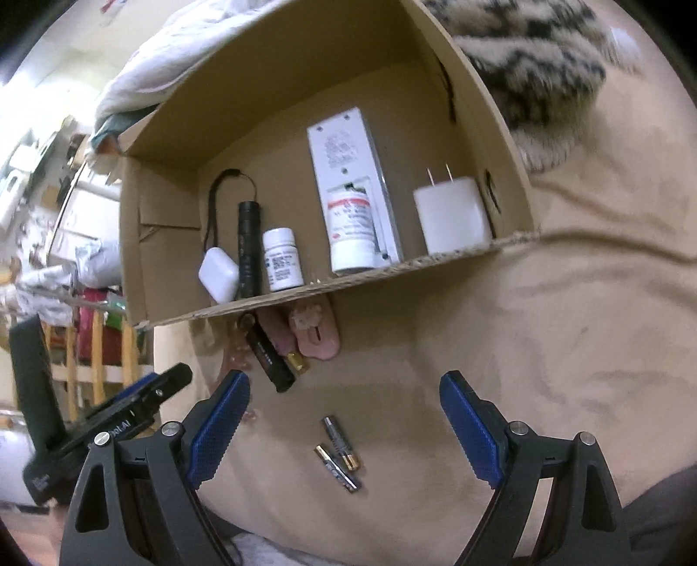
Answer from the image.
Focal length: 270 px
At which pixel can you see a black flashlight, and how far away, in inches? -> (248,244), 8.4 in
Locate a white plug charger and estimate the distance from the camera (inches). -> (450,216), 5.5 in
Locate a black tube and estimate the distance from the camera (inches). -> (268,358), 7.9 in
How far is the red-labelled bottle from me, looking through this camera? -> The distance between the lens and the red-labelled bottle is 5.8 in.
